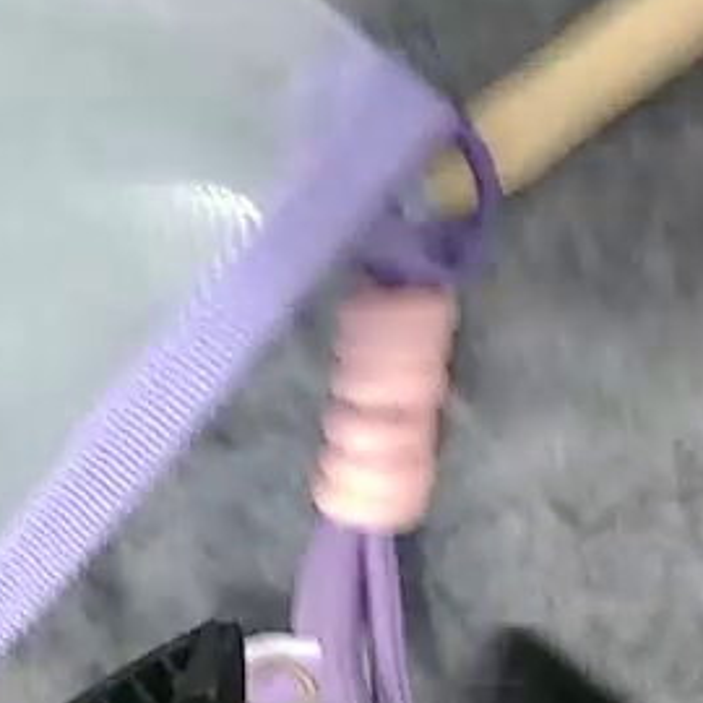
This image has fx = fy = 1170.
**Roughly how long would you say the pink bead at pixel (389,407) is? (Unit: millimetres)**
around 35 mm

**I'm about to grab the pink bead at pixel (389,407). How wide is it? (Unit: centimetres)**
around 1.6 cm

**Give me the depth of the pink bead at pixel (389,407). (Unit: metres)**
around 0.167 m

